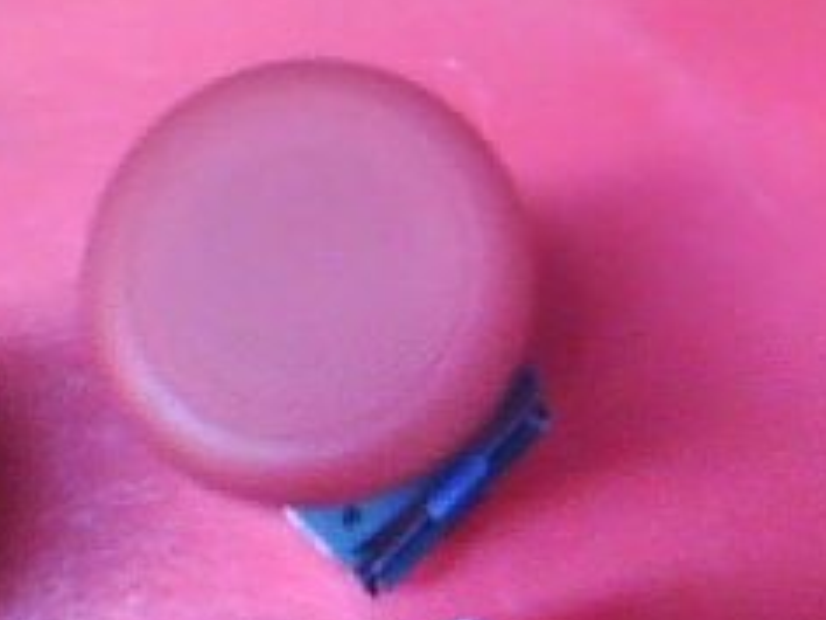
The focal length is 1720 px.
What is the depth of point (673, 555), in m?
0.209
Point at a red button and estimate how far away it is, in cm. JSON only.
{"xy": [306, 257], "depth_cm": 14.0}
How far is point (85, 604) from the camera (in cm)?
21.4
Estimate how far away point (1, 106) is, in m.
0.226
